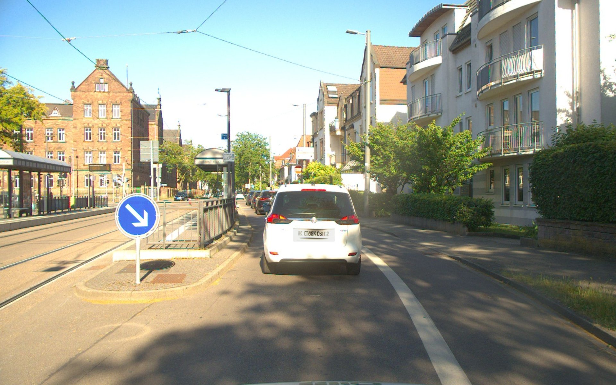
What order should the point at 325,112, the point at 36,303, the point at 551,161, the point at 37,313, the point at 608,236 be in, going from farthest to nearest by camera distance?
the point at 325,112
the point at 551,161
the point at 608,236
the point at 36,303
the point at 37,313

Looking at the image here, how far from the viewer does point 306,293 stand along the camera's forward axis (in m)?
8.03

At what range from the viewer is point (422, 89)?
3219 cm

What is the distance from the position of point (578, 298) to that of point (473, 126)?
19.5 m

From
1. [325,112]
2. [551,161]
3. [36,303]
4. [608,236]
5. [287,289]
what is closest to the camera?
[36,303]

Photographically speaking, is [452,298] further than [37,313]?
Yes

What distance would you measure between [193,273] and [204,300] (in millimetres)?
1534

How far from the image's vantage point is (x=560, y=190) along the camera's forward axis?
469 inches

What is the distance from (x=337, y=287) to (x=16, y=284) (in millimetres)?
5508

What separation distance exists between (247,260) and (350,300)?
431cm

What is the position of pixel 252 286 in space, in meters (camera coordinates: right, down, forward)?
(-1.00, 1.52, 8.52)

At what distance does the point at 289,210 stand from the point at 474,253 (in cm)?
574

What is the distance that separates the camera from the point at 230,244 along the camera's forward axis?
43.7ft

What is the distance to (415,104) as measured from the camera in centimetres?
3106

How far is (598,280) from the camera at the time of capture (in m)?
8.26

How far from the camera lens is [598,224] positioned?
427 inches

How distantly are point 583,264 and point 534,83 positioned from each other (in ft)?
40.4

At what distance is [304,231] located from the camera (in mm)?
8938

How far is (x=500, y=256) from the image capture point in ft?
38.0

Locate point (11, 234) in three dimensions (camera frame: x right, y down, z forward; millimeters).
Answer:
(-11662, 1667, 20000)

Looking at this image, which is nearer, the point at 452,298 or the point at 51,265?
the point at 452,298

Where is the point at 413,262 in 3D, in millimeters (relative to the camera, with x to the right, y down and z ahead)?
(2204, 1540, 11433)

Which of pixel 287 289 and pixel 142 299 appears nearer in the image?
pixel 142 299
